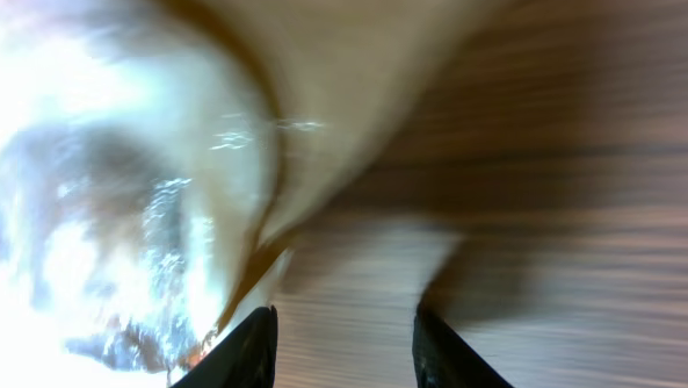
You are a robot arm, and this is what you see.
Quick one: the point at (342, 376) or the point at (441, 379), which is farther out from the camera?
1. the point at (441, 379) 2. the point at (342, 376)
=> 2
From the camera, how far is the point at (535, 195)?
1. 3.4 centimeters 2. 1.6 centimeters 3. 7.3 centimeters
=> 3
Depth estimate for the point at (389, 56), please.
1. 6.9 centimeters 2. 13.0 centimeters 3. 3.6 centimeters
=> 1
